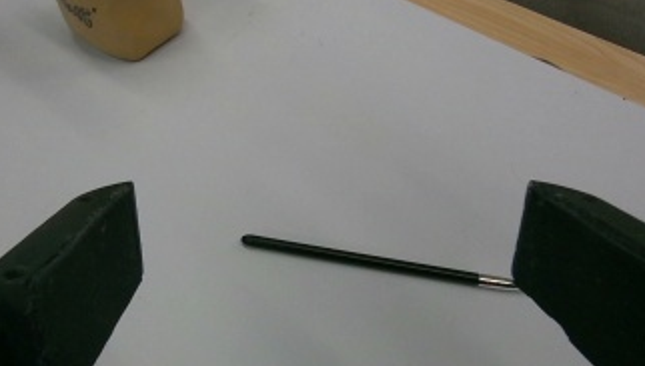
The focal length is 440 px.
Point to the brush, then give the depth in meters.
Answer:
(365,261), 0.214 meters

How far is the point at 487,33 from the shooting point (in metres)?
0.368

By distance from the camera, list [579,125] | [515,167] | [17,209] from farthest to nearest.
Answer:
[579,125]
[515,167]
[17,209]

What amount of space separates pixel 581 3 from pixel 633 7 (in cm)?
17.3

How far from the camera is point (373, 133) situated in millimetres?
266

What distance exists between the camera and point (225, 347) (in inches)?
7.29

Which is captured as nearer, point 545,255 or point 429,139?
point 545,255

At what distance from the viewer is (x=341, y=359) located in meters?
0.188

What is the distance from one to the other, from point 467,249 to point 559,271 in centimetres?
15.0

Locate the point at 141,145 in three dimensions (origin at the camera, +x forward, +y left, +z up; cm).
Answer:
(24.3, 10.5, 2.2)

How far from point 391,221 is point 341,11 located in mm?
188

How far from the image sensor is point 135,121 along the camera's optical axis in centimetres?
25.3

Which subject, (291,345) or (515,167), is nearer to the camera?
(291,345)

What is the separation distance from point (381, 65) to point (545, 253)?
24.0 centimetres

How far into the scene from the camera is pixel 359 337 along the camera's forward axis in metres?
0.195

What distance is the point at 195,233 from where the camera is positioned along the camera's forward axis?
215 millimetres

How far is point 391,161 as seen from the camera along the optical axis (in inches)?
10.04

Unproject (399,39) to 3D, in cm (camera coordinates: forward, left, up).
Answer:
(32.2, -5.6, 10.6)
